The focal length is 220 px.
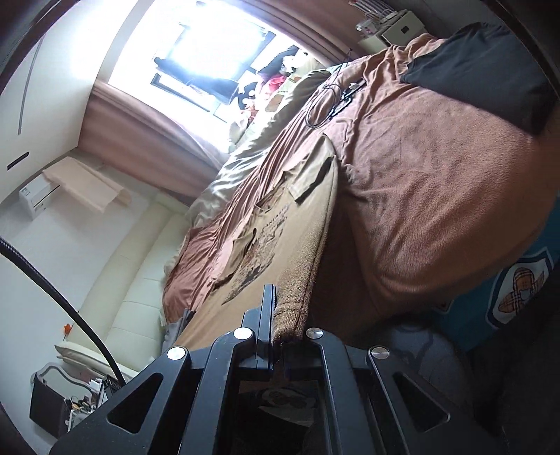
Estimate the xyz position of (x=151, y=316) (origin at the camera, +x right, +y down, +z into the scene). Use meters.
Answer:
(-0.813, 0.508, 1.171)

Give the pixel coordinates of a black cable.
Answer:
(329, 102)

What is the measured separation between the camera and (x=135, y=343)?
976 mm

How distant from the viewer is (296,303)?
0.332ft

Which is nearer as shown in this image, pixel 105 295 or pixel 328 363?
pixel 328 363

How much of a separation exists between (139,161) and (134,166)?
9.5 centimetres

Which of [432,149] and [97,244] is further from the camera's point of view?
[97,244]

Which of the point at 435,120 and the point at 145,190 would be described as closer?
the point at 435,120

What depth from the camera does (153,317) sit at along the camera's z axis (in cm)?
117.1

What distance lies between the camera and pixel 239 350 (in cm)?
7.7

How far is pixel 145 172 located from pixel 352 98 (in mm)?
2106

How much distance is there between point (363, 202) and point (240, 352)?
10.83 inches

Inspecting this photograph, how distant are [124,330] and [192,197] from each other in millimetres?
1475

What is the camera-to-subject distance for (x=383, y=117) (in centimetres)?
38.7

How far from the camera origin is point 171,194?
6.990ft

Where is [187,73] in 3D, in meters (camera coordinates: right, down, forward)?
(-0.915, -1.637, 1.620)

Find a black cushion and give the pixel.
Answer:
(483, 70)

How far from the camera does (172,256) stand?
5.379 ft

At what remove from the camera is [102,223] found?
1463 millimetres
